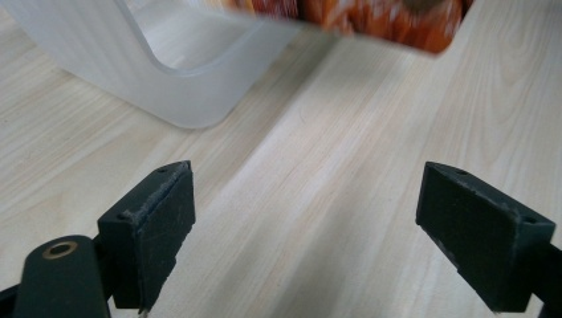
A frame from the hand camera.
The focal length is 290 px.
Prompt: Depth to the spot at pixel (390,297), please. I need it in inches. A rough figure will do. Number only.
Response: 5

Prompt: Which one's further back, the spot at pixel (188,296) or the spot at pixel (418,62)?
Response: spot at pixel (418,62)

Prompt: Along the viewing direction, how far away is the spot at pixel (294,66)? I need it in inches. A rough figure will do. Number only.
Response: 8

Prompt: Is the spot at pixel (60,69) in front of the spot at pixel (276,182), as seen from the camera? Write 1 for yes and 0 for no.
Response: 0

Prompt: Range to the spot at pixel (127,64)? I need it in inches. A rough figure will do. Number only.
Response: 5

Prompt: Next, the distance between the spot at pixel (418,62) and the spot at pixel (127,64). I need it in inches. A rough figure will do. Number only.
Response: 8

